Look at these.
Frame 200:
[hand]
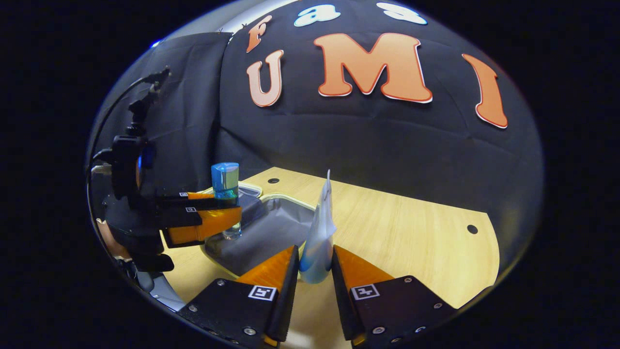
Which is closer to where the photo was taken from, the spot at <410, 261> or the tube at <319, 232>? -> The tube at <319, 232>
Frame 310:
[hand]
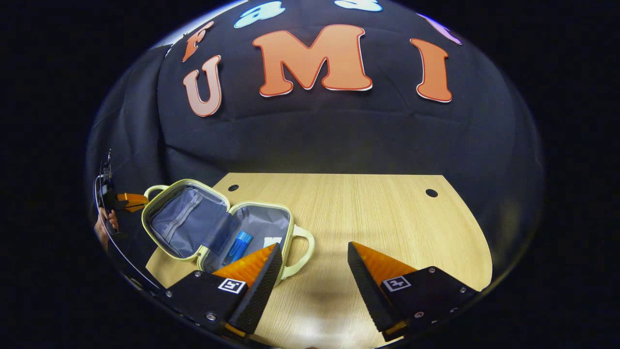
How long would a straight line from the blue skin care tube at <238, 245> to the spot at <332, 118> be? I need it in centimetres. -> About 50.7 centimeters
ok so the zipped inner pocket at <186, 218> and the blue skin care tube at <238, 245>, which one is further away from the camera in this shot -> The zipped inner pocket
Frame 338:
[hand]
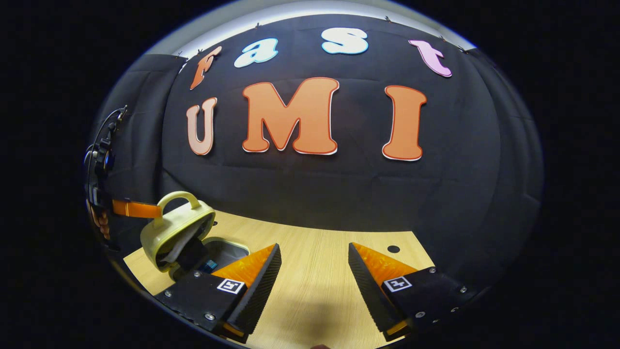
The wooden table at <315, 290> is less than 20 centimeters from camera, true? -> No
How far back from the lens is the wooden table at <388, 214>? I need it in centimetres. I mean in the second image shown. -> About 43.5 centimeters
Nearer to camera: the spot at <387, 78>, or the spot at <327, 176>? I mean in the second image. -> The spot at <387, 78>
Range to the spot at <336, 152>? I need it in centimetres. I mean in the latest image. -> About 50.5 centimeters
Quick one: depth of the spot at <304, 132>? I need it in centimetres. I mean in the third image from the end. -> About 59.8 centimeters
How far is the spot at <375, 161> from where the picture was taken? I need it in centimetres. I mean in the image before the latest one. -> About 56.1 centimeters
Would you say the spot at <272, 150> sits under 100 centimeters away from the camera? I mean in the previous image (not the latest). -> Yes
